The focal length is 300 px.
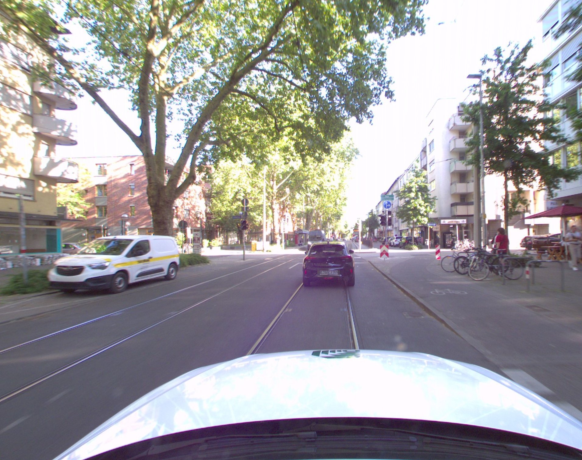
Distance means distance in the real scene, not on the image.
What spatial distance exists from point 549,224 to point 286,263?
3094cm

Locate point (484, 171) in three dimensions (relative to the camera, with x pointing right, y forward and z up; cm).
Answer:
(1046, 1462, 308)

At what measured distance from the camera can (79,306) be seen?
8010 mm

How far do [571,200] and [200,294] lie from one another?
19.9 meters

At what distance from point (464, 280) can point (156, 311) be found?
8919 mm

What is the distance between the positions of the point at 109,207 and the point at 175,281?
132ft

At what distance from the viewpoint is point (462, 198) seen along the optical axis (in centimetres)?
3581

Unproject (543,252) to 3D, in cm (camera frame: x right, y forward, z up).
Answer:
(1465, 1516, -126)

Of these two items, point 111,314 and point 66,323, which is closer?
point 66,323

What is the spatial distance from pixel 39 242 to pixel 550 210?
32060mm

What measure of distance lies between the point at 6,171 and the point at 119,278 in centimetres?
1629

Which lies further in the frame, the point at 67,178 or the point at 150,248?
the point at 67,178

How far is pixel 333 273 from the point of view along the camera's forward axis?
29.3 ft

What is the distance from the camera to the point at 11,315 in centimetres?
739

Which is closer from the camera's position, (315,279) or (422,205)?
(315,279)

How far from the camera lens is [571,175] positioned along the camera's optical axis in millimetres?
11233

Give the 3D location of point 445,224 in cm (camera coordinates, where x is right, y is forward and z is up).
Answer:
(1964, 3493, 71)

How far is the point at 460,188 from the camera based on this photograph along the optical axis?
3306 cm

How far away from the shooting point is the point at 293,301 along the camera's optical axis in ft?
24.3

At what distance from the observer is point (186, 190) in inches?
672

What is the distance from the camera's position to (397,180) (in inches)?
2607

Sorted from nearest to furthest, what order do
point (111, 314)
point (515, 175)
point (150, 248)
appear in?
point (111, 314), point (150, 248), point (515, 175)

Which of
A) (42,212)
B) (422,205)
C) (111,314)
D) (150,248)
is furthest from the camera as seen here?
(422,205)
